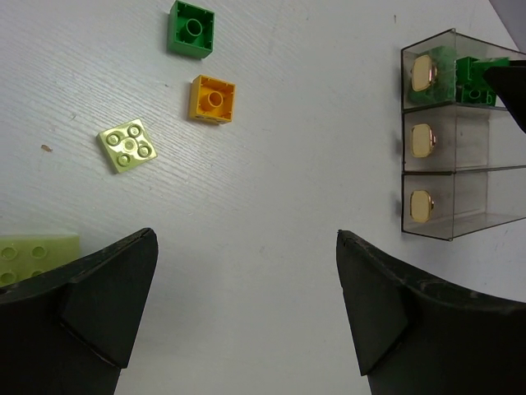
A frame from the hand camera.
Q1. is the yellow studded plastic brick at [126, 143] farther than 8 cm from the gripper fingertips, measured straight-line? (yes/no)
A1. yes

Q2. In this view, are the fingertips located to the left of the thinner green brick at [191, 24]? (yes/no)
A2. no

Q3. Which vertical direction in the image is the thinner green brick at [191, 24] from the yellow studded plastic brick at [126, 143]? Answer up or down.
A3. up

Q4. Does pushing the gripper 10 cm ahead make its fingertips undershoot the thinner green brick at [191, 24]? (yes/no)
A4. yes

